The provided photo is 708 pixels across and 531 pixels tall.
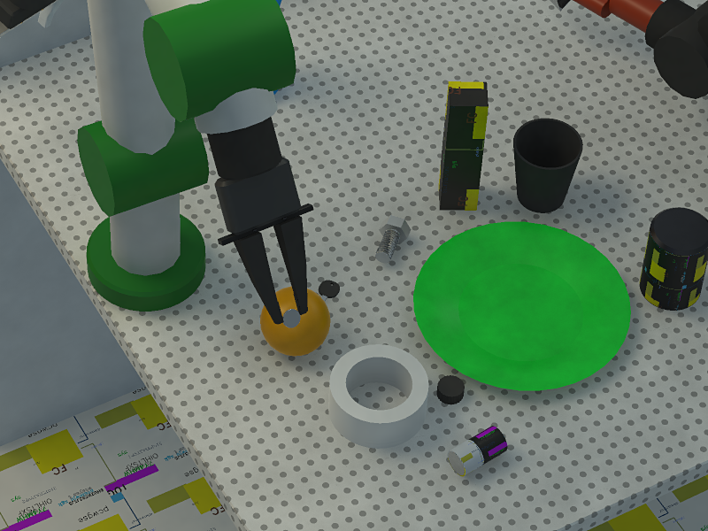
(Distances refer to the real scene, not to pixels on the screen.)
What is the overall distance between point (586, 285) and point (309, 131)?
0.414 m

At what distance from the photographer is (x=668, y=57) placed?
10.686 ft

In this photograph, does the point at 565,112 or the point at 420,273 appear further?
the point at 565,112

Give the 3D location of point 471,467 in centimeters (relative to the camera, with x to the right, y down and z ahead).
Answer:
(13.1, 22.7, 296.5)

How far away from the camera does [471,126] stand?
3.121 m

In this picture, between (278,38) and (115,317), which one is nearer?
(278,38)

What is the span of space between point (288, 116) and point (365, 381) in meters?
0.431

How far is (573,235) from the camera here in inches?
125.74

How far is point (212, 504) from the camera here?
389.0 centimetres

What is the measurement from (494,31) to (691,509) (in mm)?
879

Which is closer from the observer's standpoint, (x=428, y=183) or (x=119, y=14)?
(x=119, y=14)

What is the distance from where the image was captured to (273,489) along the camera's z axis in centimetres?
296.0

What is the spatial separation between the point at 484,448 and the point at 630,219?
42.2 cm

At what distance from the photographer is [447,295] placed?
3140 millimetres

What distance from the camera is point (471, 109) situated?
3099mm

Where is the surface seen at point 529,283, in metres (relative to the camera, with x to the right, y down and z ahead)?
(0.210, 0.022, 3.162)

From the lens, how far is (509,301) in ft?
10.313
